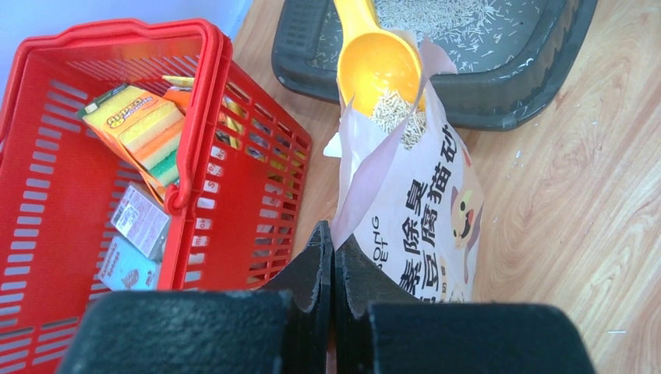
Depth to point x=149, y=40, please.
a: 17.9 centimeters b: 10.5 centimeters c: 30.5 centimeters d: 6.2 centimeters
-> c
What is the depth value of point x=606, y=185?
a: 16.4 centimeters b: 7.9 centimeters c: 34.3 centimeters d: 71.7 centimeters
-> c
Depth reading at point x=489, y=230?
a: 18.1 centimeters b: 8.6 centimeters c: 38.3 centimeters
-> c
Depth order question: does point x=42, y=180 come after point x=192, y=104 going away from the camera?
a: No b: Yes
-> b
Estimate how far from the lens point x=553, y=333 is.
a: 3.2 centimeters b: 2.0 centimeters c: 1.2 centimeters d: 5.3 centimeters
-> a
